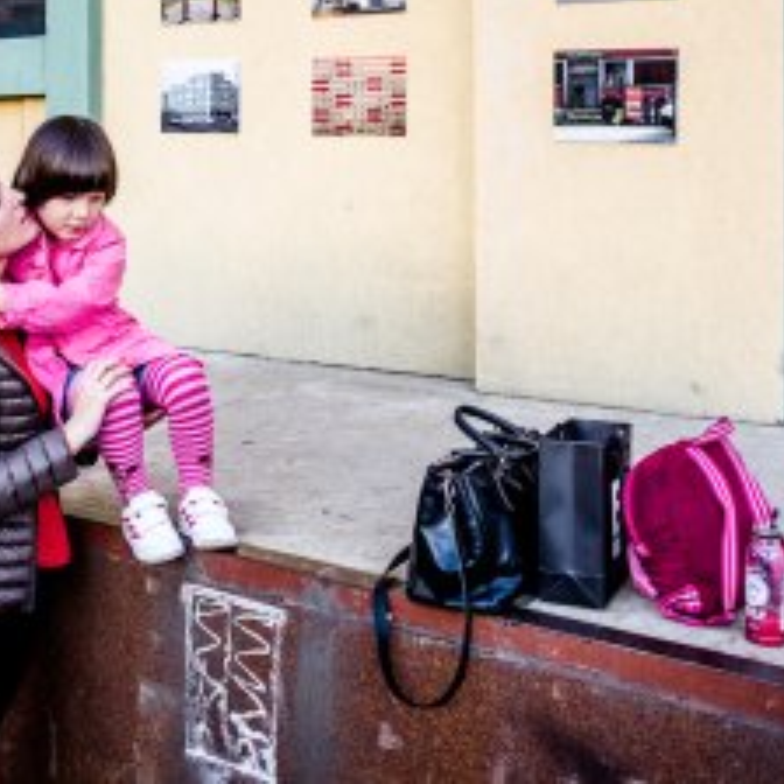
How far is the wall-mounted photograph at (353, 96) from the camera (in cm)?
442.6
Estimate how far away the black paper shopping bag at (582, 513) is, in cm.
217.6
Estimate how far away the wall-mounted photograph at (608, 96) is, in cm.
370.3
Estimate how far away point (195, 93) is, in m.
4.81
